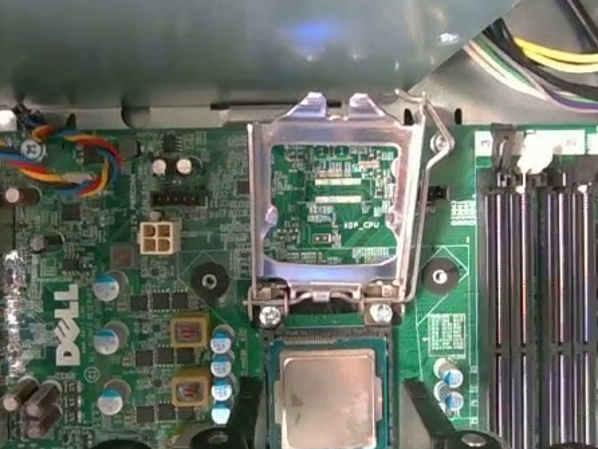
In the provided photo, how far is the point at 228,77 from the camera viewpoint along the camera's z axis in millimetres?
134

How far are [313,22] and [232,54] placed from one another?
0.088 feet

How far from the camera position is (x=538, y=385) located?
17.7 cm

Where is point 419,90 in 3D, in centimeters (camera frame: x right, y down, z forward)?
(4.1, -4.6, 17.9)

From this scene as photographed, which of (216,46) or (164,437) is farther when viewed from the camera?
(164,437)

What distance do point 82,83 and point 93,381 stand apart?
0.312 feet

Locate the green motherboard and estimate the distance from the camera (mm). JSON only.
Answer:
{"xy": [138, 326], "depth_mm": 173}

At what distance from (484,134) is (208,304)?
0.346ft

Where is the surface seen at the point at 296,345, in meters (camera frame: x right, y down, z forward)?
(-0.001, 0.038, 0.170)

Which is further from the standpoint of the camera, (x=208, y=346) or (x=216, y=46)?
(x=208, y=346)

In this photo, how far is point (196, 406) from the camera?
171 mm

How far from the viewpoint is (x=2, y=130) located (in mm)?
165

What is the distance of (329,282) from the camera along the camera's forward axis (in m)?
0.166

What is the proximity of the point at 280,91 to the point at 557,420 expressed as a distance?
13.7 centimetres

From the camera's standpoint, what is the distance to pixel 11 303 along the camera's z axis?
0.171 metres

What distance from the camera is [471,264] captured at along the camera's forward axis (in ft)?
0.576

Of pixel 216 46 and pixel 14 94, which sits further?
pixel 14 94

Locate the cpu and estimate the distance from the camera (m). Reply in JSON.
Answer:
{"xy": [331, 401], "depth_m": 0.170}

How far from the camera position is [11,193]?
0.158 m
